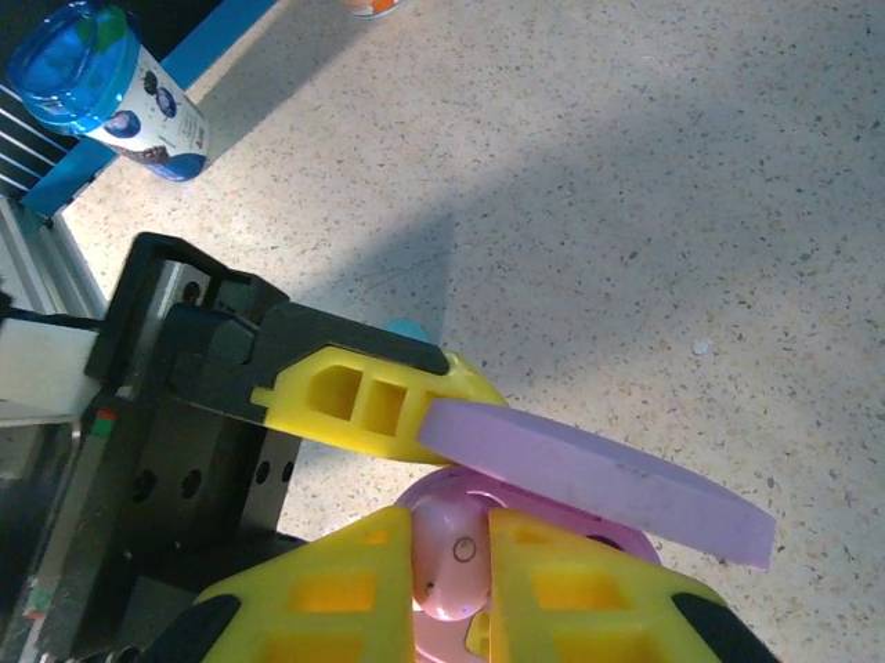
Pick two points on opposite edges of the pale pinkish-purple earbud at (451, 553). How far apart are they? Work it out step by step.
True size ≈ 2.0 cm
Edge pixels: (451, 493), (451, 620)
Apparent size = 620 − 493 = 127 px
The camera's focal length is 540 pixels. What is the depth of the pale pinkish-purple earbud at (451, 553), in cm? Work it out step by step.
Distance from the camera = focal length × true size / apparent size = 540 × 2.0 / 127 = 8.5 cm
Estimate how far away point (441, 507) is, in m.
0.092
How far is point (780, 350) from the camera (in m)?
0.271
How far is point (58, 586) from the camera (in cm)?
10.4
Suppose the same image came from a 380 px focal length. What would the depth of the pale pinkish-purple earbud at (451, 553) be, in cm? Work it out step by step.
Distance from the camera = focal length × true size / apparent size = 380 × 2.0 / 127 = 6.0 cm
